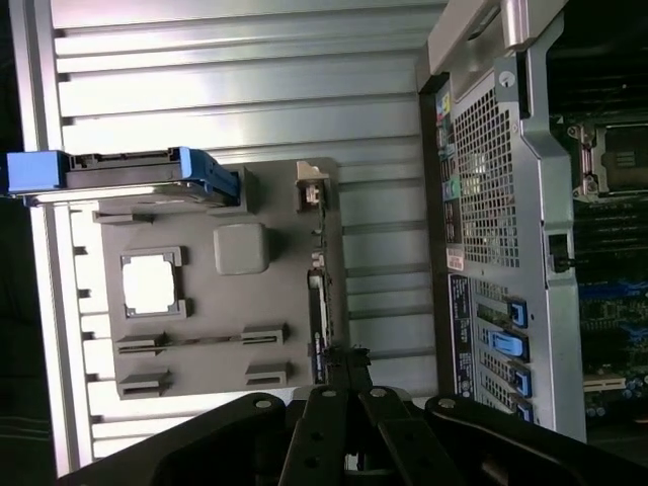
distance from camera to the gpu located at x=317, y=294 (centimetres) = 29
measured depth of pixel x=311, y=307 (centimetres) = 29
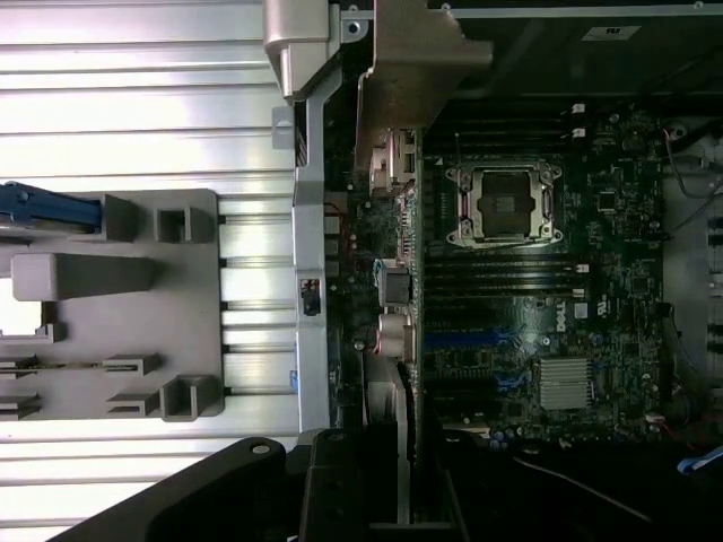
distance from camera to the motherboard located at x=543, y=283 (centimetres) = 39
measured depth of pixel x=231, y=455 (centimetres) = 10
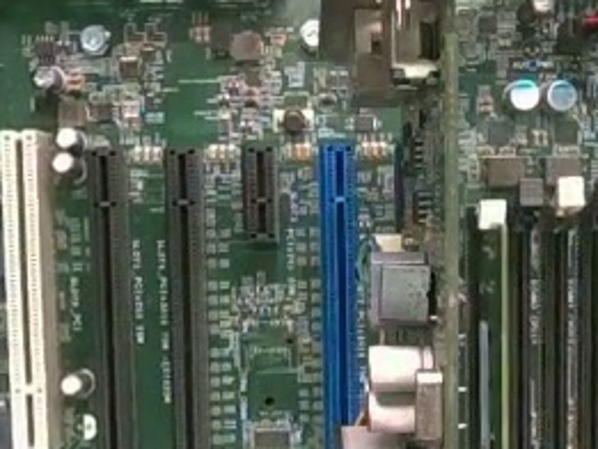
distance from camera to the gpu located at x=404, y=46 (centimetres) = 12
measured depth of pixel x=147, y=383 (centimetres) = 24
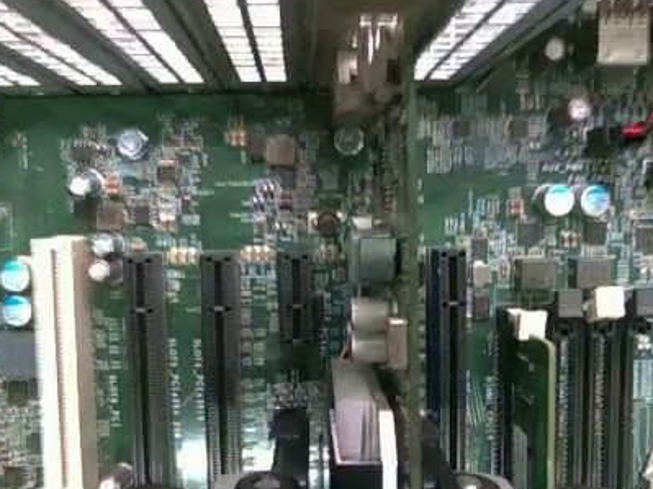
distance from camera to the green motherboard located at x=207, y=190 (centimetres) = 17
measured depth of pixel x=169, y=372 (centimetres) = 18
